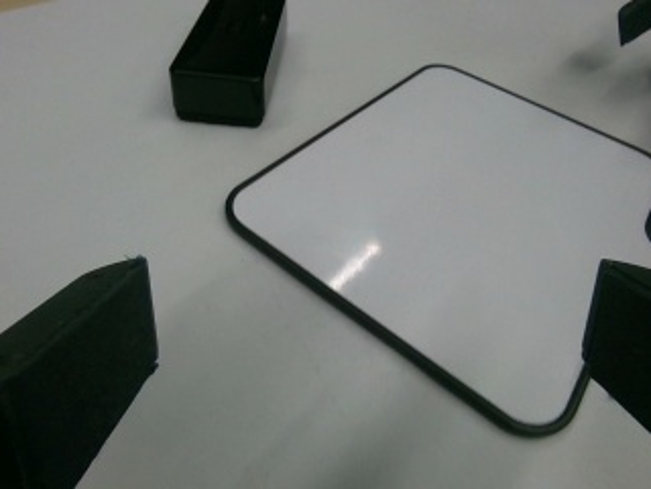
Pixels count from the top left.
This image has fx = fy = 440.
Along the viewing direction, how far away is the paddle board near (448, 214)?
8.2 inches
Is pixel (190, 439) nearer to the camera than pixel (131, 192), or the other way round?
Pixel (190, 439)
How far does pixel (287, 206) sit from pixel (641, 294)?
5.9 inches
